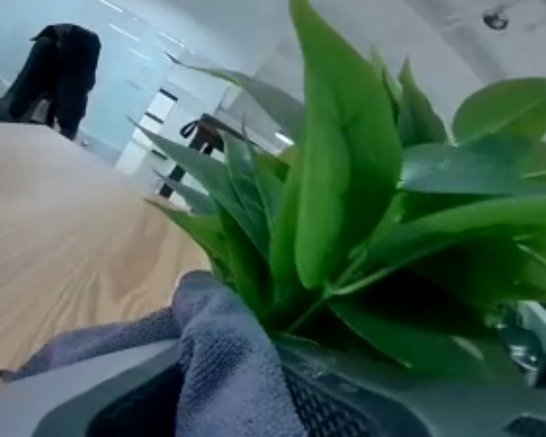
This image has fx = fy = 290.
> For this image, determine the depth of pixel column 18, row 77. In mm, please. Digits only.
1278
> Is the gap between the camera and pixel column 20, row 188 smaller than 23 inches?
yes
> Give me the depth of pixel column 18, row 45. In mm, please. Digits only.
3327
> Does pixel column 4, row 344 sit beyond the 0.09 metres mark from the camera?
yes
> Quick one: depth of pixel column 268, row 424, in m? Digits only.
0.073
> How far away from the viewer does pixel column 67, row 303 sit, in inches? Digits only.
8.5
